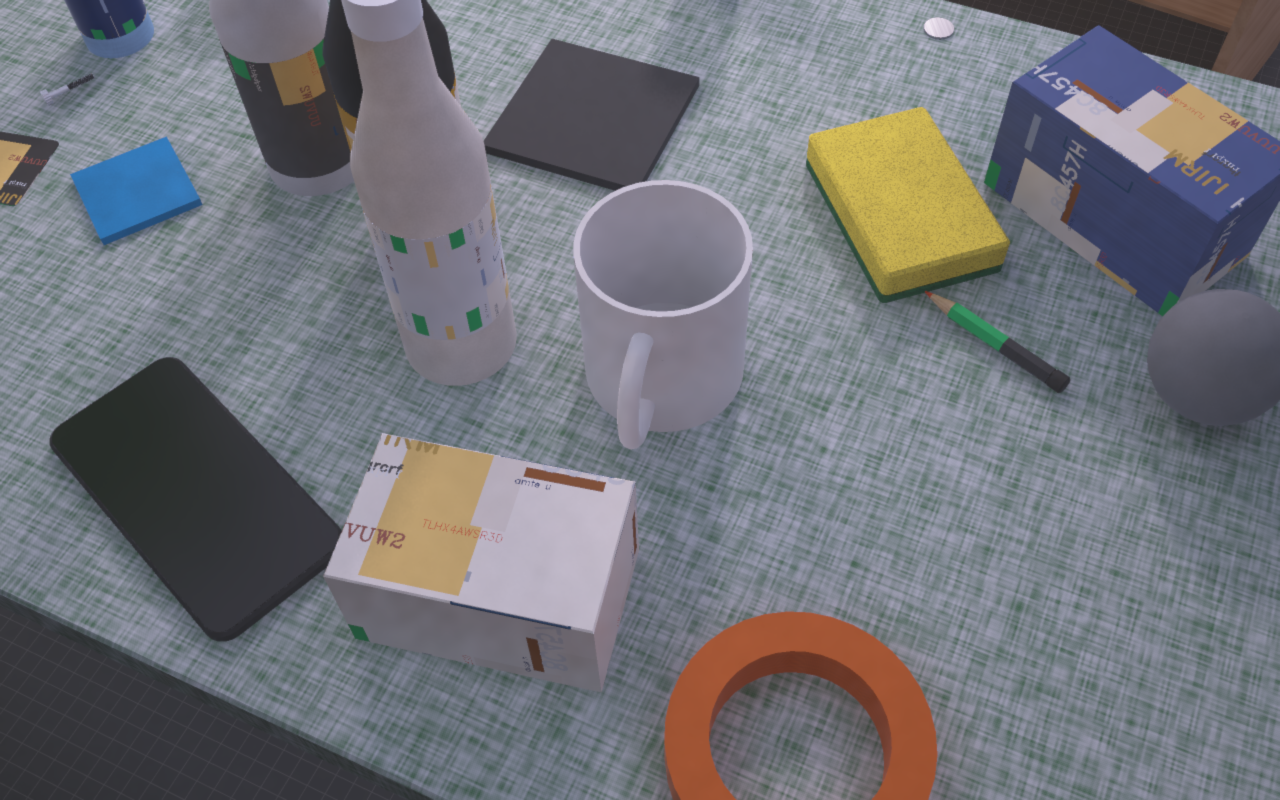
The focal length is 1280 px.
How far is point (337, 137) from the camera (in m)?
0.720
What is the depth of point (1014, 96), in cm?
68.0
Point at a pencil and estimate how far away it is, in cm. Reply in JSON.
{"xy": [1002, 343], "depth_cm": 66.4}
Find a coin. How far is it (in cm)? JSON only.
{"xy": [938, 28], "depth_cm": 81.1}
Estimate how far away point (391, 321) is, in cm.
69.3
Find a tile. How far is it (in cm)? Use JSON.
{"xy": [135, 190], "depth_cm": 74.4}
